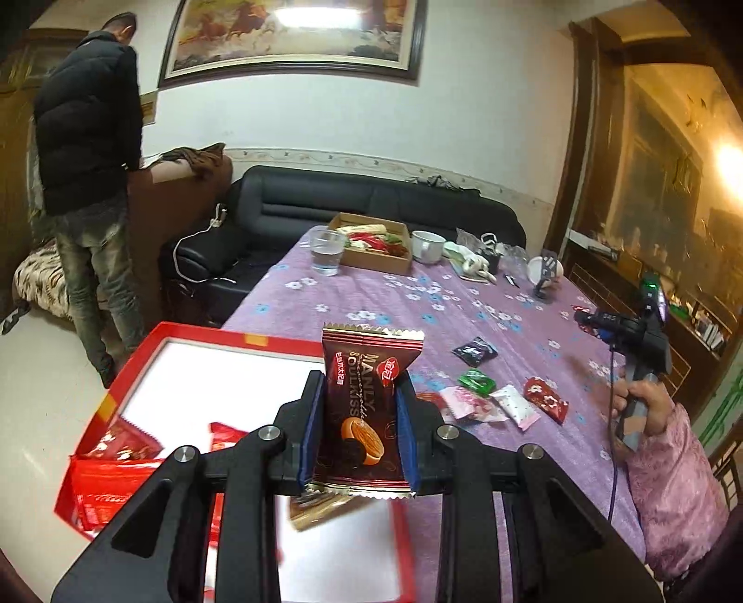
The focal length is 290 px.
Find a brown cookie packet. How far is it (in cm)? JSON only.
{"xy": [367, 404], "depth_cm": 10.5}
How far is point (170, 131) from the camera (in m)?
1.512
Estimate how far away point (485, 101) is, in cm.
140.8
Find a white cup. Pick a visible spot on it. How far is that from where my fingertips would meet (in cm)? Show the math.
Where the fingertips would meet: at (356, 379), depth: about 13.1 cm
White cup: at (430, 246), depth: about 65.0 cm
Forward = object depth - fingertip depth = 65.0 - 13.1 = 51.9 cm
Right of the fingertips: about 17.1 cm
Down from the fingertips: about -17.1 cm
Straight-line distance = sqrt(forward^2 + right^2 + down^2) = sqrt(51.9^2 + 17.1^2 + (-17.1)^2) = 57.3 cm
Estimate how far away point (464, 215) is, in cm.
158.2
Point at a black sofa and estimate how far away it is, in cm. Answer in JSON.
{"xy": [372, 204], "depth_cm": 155.6}
